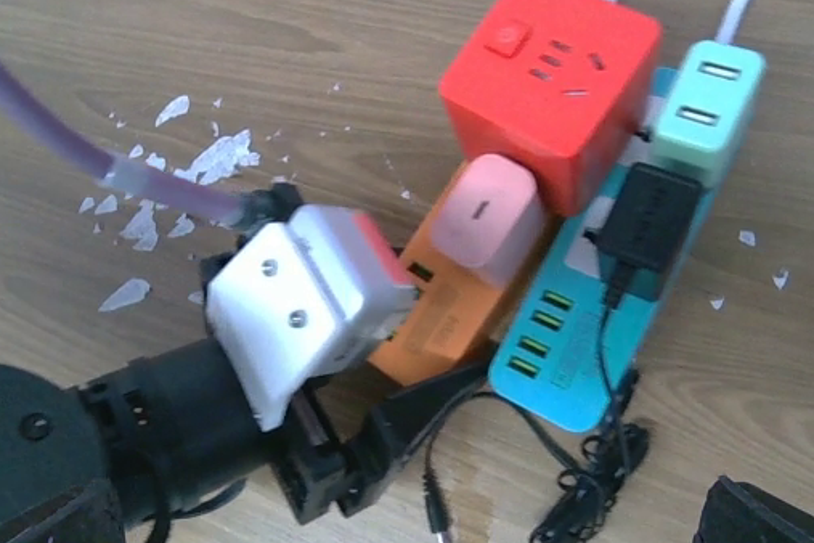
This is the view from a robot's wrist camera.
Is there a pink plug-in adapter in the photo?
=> Yes, there is a pink adapter.
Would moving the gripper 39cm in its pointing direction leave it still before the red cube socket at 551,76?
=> Nope
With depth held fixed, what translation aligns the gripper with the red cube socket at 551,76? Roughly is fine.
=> 5cm right, then 5cm up
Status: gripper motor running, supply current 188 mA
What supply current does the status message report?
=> 188 mA
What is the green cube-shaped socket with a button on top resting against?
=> The cube-shaped socket is red, not green.
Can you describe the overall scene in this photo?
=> A black and white robot gripper reaches over a wood-grain surface toward a group of colorful power strips and plugged-in adapters. Thin black cables lie near the strips, and pale flakes are scattered across the surface.
